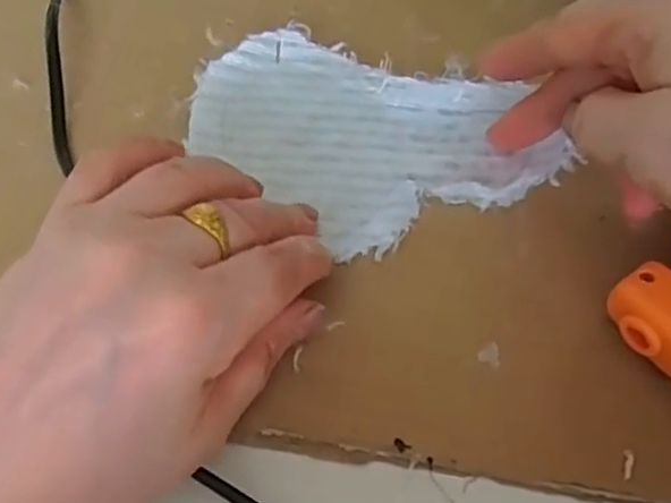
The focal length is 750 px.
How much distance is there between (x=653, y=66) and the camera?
0.199 metres

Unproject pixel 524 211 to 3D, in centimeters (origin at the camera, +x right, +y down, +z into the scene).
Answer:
(6.9, -1.5, 27.5)

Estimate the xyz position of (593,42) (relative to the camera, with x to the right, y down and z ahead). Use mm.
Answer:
(76, -61, 219)

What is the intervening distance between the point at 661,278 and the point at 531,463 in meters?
0.071

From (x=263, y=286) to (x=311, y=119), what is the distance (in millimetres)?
109

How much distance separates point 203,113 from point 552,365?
162 mm

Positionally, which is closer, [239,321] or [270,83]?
[239,321]

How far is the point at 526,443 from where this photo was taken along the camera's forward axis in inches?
9.19

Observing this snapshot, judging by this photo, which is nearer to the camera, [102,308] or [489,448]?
[102,308]

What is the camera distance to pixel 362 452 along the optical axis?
23.6 centimetres

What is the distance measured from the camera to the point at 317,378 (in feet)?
0.804

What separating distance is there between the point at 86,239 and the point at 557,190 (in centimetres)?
17.1

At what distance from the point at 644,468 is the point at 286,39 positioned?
20.8 centimetres

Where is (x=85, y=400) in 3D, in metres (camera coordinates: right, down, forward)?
(-0.062, 0.037, 0.184)

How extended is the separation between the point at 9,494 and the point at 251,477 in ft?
0.250

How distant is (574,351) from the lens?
0.807ft

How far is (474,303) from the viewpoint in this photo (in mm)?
256

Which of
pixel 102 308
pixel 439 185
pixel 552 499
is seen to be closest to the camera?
pixel 102 308

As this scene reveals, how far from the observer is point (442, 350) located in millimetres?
248

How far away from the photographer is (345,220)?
27.4cm

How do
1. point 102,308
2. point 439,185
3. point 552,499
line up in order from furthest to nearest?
point 439,185, point 552,499, point 102,308

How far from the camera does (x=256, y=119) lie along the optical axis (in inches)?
11.59

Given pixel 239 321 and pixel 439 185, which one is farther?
pixel 439 185
